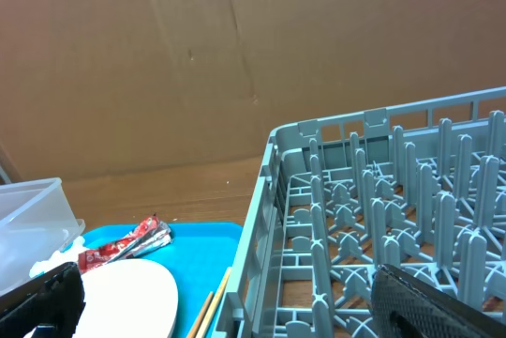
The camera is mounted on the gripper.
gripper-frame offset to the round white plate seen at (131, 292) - left 11.3 centimetres / down 21.2 centimetres / forward 19.3 centimetres
